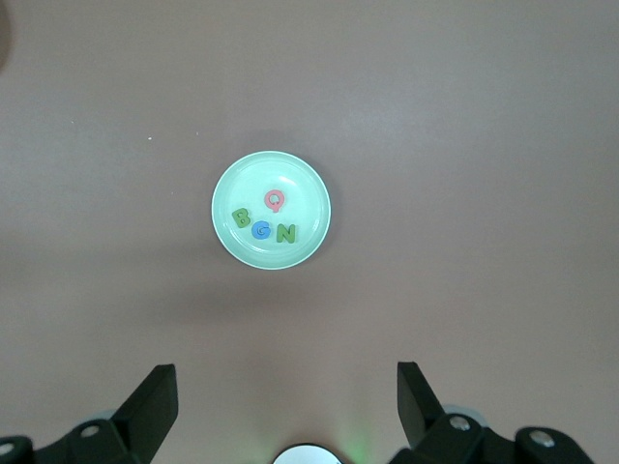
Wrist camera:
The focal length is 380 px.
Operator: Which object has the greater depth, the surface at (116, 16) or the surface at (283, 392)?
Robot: surface at (283, 392)
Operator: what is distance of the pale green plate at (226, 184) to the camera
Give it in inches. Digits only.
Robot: 24.6
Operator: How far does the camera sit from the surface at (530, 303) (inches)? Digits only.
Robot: 26.2
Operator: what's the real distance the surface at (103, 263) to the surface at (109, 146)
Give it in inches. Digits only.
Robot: 8.1
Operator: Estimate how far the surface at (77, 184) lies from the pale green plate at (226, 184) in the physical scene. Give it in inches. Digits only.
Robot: 10.4
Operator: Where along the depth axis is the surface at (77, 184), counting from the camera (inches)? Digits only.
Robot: 25.3
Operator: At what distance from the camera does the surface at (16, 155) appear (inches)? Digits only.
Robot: 25.1
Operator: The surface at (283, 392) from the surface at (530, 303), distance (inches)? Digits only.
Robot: 18.9
